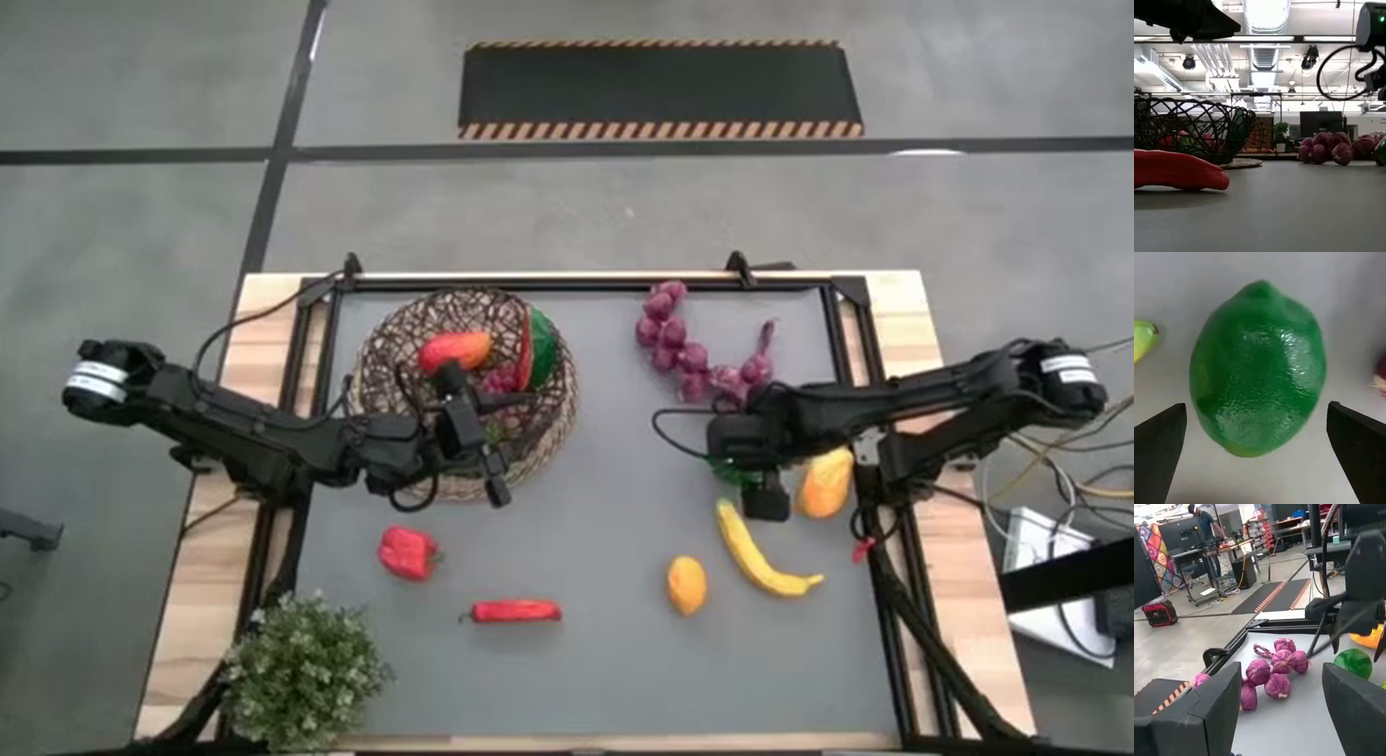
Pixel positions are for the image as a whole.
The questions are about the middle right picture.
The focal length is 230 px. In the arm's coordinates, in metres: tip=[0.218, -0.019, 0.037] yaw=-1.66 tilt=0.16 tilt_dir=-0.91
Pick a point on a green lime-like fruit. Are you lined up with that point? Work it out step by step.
Green lime-like fruit: pixel (1257, 367)
Where the gripper would land: (1261, 415)
Gap right in the picture ≈ -0.004 m
Gap up in the picture ≈ 0.026 m
Picture right, in the arm's axes = (cos(yaw), sin(yaw)) = (cos(-1.66), sin(-1.66)) = (-0.089, -0.996)
Picture up, in the arm's axes = (-sin(yaw), cos(yaw)) = (0.996, -0.089)
Move = gap right · picture right + gap up · picture up = -0.004 · (-0.089, -0.996) + 0.026 · (0.996, -0.089) = (0.026, 0.002) m
Target = tip + move = (0.218, -0.019) + (0.026, 0.002) = (0.244, -0.017) m
Length of the move = √(0.026² + 0.002²) = 0.026 m
Lined up (within 0.02 m)? 0.026 ≥ 0.02, so no
